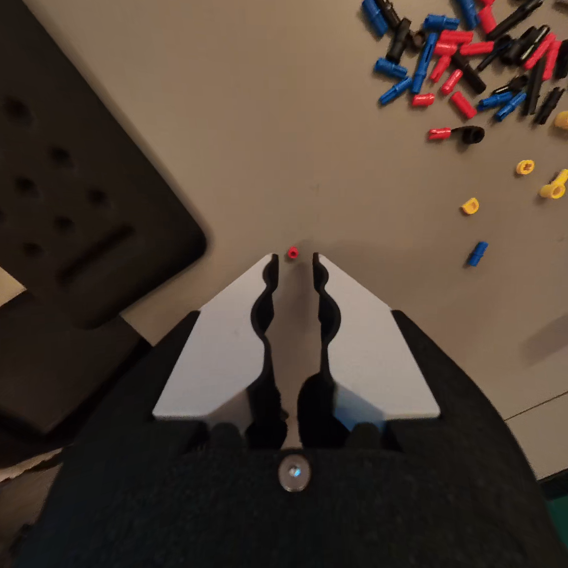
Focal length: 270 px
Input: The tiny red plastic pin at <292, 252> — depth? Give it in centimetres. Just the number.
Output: 16.3
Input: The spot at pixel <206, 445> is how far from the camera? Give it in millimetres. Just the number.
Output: 64
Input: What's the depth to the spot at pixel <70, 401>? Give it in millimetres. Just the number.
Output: 230
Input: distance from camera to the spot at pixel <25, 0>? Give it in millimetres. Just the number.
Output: 127
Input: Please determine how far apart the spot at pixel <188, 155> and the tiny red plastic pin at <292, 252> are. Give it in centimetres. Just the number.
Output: 7.6
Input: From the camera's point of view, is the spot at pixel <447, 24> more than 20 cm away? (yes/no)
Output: no
